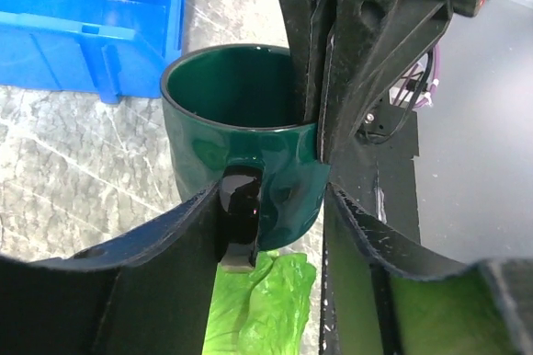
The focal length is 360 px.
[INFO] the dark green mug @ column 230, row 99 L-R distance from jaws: left: 0.031 metres
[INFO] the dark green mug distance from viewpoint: 0.217 metres
